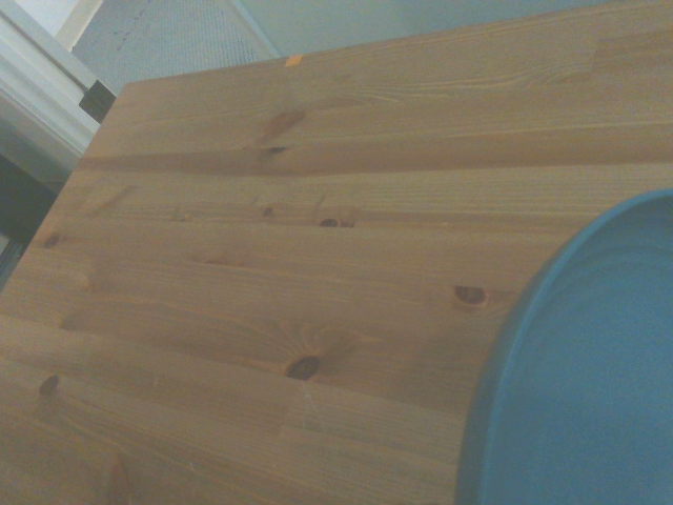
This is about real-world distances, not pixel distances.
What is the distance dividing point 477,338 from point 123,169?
53.4 cm

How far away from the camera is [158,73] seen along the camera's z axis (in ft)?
9.024

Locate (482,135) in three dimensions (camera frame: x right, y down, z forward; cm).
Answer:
(12.2, -10.2, 52.3)

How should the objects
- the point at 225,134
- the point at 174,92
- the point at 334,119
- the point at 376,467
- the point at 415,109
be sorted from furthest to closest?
the point at 174,92 > the point at 225,134 > the point at 334,119 > the point at 415,109 > the point at 376,467

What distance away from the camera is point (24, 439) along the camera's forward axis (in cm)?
62.0

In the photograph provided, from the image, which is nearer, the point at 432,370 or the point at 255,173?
the point at 432,370

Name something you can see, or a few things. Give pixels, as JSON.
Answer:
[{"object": "plate", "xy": [588, 389]}]

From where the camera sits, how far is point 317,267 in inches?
21.32

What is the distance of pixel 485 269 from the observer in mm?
456

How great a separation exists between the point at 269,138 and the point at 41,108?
1.560m

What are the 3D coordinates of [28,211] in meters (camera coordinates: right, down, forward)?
(-1.025, -0.162, 2.159)

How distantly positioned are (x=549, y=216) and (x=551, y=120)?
3.50 inches

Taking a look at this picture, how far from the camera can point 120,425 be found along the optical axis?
0.564 metres

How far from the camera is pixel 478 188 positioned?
1.631ft

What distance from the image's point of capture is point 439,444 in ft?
1.339

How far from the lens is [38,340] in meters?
0.694

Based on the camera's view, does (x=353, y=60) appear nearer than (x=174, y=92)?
Yes

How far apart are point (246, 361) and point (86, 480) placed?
17.5 cm
